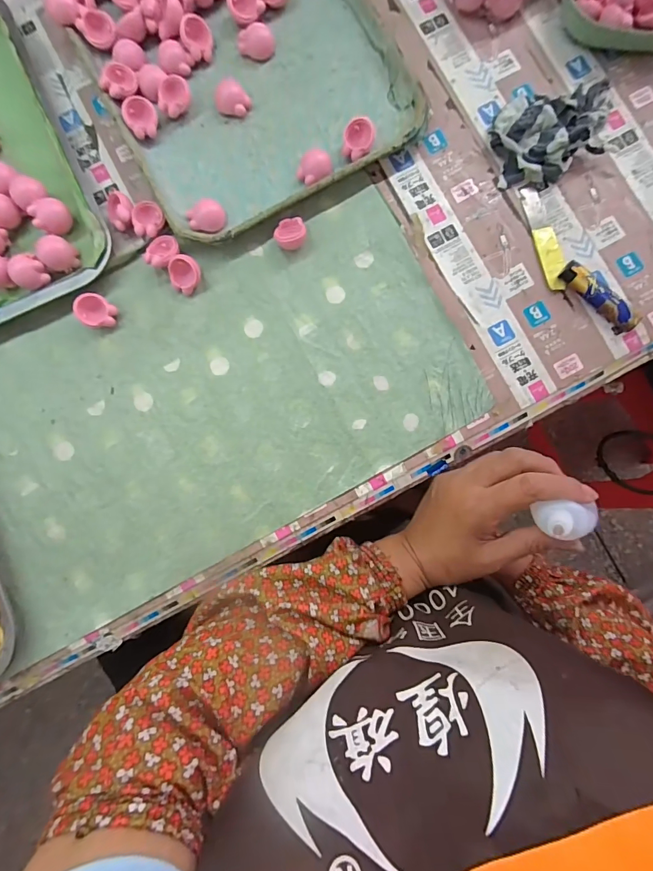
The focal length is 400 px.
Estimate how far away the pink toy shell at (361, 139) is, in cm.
36.9
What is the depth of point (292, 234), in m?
0.363
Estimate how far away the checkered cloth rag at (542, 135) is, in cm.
36.3
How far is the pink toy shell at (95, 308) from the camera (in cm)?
36.8
